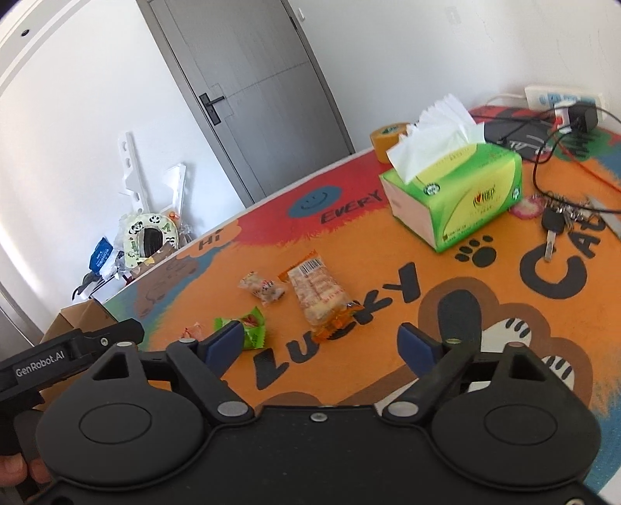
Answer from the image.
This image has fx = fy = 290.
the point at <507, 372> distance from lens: 6.5 centimetres
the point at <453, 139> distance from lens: 25.6 centimetres
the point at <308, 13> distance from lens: 122.5 centimetres
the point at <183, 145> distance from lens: 164.4 centimetres
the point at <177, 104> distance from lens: 150.5 centimetres
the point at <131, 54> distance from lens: 122.5 centimetres
